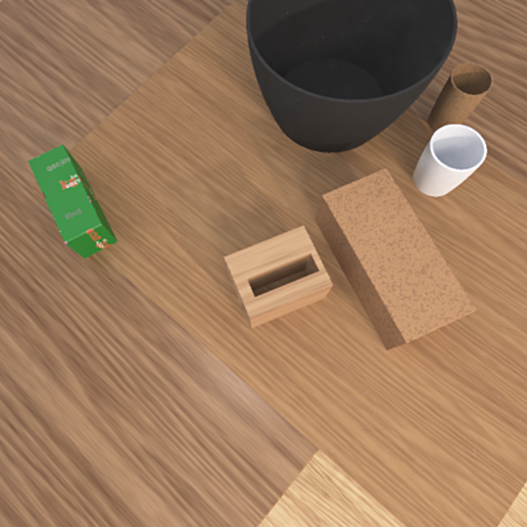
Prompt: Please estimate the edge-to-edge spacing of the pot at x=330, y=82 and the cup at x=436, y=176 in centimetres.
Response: 4.1

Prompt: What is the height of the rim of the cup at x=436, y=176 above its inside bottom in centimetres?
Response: 6.1

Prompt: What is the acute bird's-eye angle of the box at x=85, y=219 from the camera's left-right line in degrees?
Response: 60

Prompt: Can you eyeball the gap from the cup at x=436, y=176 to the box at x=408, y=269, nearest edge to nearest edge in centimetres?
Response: 5.3

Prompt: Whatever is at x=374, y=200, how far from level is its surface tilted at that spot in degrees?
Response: 0

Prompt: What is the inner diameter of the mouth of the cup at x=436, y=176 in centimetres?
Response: 5.6

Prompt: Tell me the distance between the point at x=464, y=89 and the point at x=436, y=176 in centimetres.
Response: 13.6

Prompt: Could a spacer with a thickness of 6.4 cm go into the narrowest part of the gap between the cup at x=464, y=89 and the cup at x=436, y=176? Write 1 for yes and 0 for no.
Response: 0

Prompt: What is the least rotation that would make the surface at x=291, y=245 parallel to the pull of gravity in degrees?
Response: 90

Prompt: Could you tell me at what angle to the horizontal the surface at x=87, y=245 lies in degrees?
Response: 90

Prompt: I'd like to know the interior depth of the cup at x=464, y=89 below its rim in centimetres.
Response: 6.9

